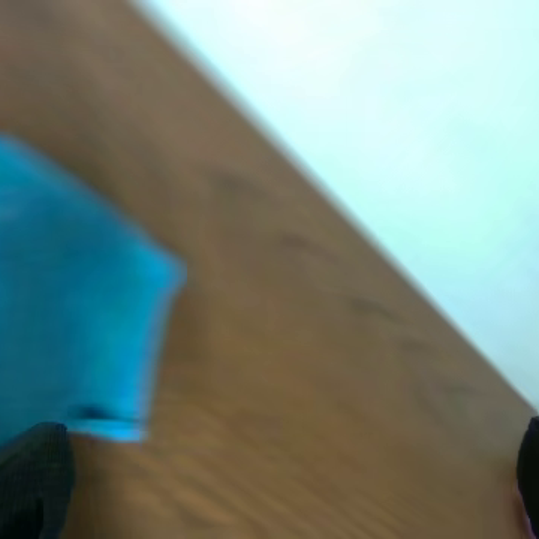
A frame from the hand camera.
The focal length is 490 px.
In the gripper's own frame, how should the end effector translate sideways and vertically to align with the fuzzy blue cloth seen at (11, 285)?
Left 165 mm and down 63 mm.
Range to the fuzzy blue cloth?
About 290 mm.
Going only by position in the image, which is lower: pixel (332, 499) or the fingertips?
Pixel (332, 499).
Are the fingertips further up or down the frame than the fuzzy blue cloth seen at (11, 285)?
Down.
